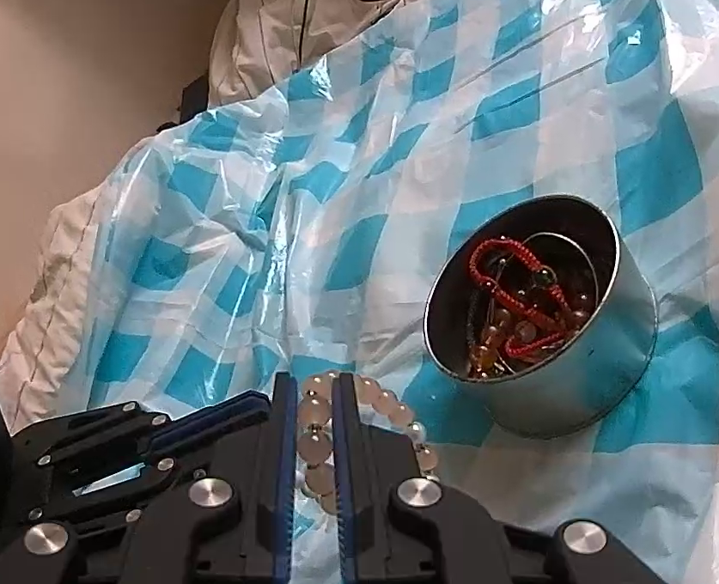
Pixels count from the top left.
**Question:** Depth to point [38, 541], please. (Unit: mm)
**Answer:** 61mm.

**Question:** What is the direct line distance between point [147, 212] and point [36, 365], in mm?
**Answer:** 200mm.

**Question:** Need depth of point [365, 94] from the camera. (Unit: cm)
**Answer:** 60.5cm.

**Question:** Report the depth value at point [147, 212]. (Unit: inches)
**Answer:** 20.7in.

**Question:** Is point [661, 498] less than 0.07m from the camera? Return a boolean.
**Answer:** False

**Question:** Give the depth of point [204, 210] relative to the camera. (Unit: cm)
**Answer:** 56.8cm.

